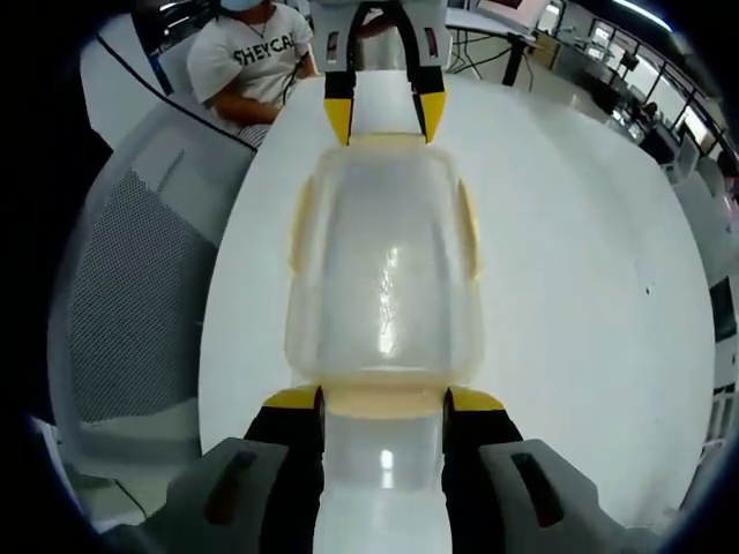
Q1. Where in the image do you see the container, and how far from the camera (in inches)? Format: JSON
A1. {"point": [386, 277], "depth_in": 7}

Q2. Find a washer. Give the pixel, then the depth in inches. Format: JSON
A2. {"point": null, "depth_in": null}

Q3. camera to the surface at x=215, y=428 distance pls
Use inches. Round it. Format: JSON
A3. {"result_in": 7}

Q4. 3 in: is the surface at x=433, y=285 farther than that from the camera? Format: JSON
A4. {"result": true}

